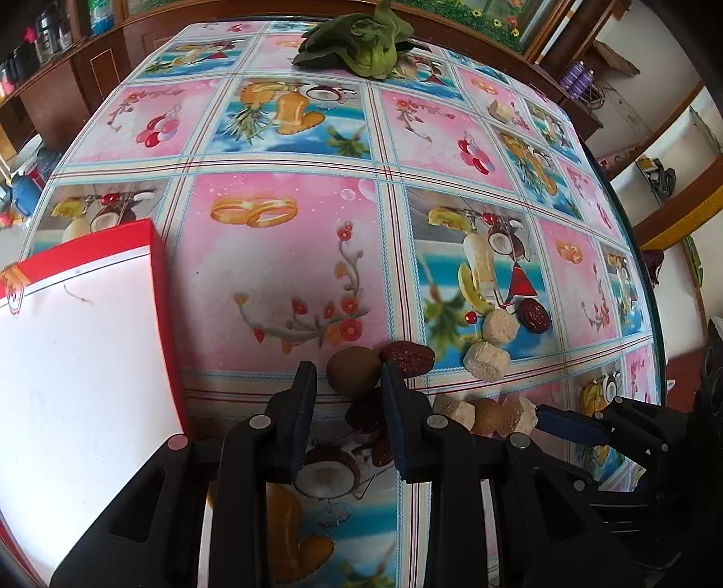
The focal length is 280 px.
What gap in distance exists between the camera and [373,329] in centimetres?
14.8

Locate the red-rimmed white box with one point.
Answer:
[68,353]

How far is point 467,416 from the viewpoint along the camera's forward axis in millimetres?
123

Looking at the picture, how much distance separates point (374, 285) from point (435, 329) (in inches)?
1.73

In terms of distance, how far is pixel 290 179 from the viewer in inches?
6.67

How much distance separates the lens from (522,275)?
0.187m

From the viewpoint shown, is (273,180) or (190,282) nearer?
(190,282)

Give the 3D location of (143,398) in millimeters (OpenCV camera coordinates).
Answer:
(-101, 50, 104)

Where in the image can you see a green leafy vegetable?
[362,45]

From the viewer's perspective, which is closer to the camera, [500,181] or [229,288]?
[229,288]

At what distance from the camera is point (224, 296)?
13.7 centimetres

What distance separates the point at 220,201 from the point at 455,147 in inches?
8.30

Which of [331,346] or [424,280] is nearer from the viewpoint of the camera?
[331,346]

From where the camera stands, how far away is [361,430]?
124 mm

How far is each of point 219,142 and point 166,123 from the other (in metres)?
0.070

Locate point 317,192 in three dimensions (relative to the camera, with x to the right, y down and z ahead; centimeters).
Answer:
(-2.0, -6.7, 17.0)

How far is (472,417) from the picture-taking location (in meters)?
0.123

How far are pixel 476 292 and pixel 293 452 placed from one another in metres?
0.150

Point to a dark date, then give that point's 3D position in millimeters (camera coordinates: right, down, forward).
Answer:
[364,414], at (8, 56, 123)

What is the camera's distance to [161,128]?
16.5 cm
